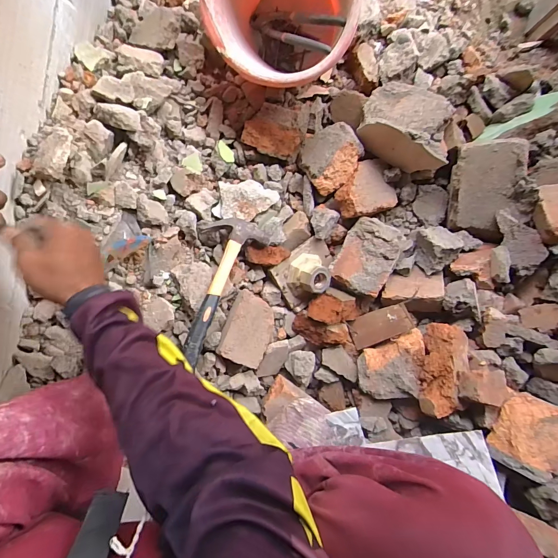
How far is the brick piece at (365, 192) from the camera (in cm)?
68.7
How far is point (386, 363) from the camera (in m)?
0.626
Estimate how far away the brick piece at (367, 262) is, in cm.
66.9
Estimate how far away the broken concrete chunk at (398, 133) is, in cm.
64.6
